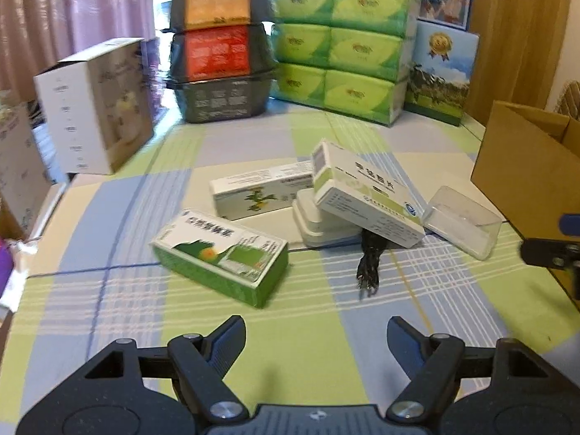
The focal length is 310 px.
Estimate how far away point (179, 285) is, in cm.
25.9
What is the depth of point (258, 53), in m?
0.440
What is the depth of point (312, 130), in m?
0.491
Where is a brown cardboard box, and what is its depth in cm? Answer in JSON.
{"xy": [541, 166], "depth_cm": 27.5}
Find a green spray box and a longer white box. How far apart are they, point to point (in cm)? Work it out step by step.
Green spray box: pixel (239, 261), depth ≈ 24.4 cm
Longer white box: pixel (352, 190), depth ≈ 25.1 cm
Gap across the image ≈ 10.8 cm
Depth gap = 25.1 - 24.4 = 0.7 cm
Straight-line distance = √(gap across the image² + depth gap²) = √(10.8² + 0.7²) = 10.8 cm
